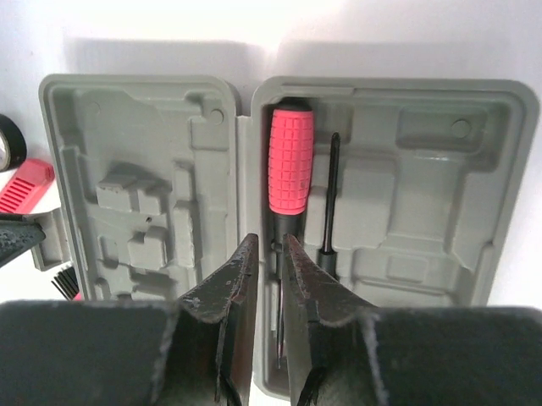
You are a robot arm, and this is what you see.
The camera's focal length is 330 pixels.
1. Tell me how far into the scene point (259, 139) sits, measured from the camera.
17 cm
2. What depth would a depth sensor at the camera report for point (489, 227)?
15 cm
3. From this vantage point, how far off is point (71, 126)?
21 cm
4. Point (315, 345) vs point (505, 109), which is nearer the lens?
Point (315, 345)
5. Is it more than 30 cm from the camera to point (367, 128)? Reply YES or NO.
NO
6. Report the depth value at point (514, 19).
14 cm
7. How far is point (71, 126) away from point (367, 128)?
18 cm
